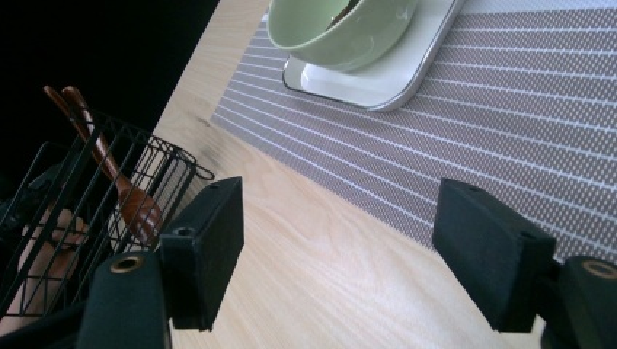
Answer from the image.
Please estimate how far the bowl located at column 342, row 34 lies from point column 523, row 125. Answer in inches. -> About 4.6 inches.
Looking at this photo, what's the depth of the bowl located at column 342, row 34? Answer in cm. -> Around 20.0 centimetres.
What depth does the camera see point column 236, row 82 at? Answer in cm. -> Somewhere near 41.7 centimetres.
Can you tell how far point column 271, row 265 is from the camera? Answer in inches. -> About 10.4 inches.
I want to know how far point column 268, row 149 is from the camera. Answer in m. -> I'd estimate 0.319 metres.
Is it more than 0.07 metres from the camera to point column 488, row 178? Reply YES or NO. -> YES
